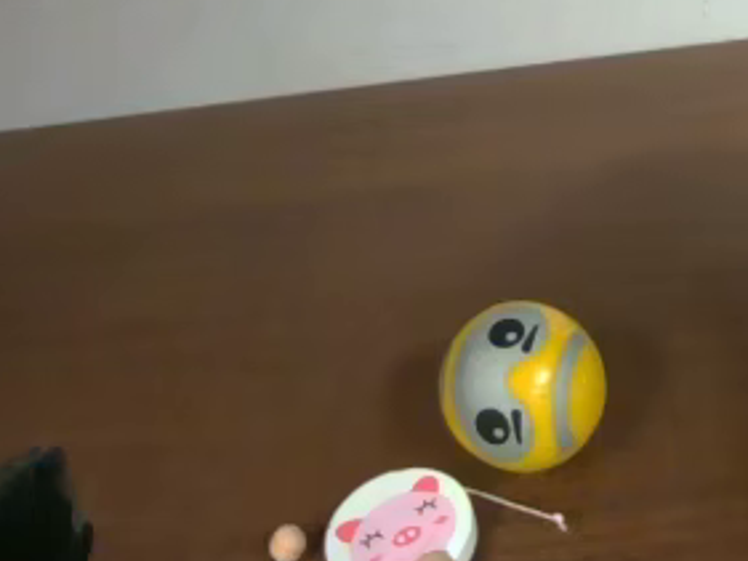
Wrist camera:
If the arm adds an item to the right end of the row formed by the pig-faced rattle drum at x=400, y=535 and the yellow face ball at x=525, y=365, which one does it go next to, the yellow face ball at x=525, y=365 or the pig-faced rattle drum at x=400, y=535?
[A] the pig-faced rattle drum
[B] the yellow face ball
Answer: B
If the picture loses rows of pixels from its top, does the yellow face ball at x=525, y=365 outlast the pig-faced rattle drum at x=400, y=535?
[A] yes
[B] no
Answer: B
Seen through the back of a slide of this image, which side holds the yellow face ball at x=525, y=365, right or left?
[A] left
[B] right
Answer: A
